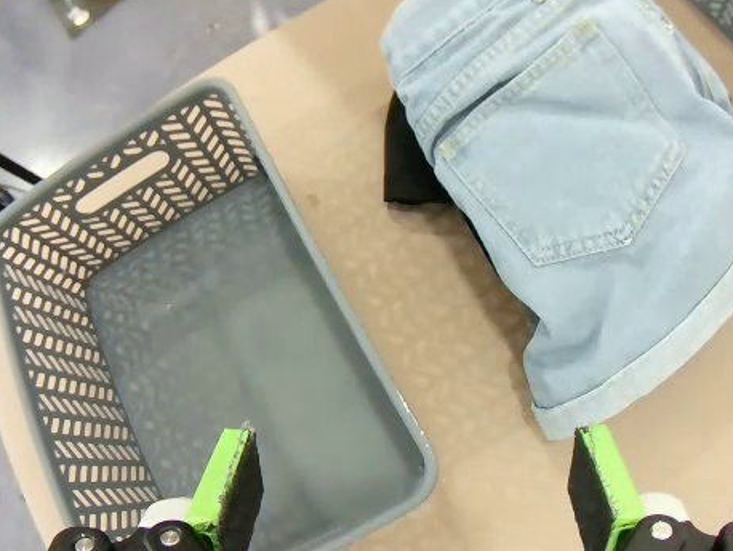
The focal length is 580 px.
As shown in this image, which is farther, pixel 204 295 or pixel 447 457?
pixel 204 295

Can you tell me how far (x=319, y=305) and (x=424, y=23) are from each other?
0.221 meters

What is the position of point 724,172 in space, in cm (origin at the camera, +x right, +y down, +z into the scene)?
(21.2, -5.9, 29.5)

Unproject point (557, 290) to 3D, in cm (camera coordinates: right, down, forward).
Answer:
(11.4, 1.0, 33.4)

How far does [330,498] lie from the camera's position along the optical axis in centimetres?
40.0

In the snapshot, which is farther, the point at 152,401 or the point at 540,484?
the point at 152,401

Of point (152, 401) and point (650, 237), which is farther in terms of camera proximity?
point (152, 401)

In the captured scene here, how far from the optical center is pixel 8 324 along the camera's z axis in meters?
0.348

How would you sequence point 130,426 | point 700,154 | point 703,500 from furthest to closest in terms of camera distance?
point 130,426 > point 703,500 > point 700,154

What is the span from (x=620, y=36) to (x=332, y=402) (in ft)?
1.045

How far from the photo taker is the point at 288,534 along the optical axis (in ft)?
1.302

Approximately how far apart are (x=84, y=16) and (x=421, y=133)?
1.966 meters

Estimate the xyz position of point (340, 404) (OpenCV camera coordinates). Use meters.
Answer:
(-0.020, 0.095, 0.420)

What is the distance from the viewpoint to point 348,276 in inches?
17.77

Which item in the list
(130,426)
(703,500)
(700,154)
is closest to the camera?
(700,154)

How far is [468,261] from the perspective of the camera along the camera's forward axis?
0.439m

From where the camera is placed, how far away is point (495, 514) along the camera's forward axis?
383 millimetres

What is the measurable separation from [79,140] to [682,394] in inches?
70.26

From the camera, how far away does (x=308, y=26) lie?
53.3 centimetres

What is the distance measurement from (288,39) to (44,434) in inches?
16.35

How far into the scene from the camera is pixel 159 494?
0.417 meters

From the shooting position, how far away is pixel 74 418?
14.49 inches

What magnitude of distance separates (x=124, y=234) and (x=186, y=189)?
0.069 meters
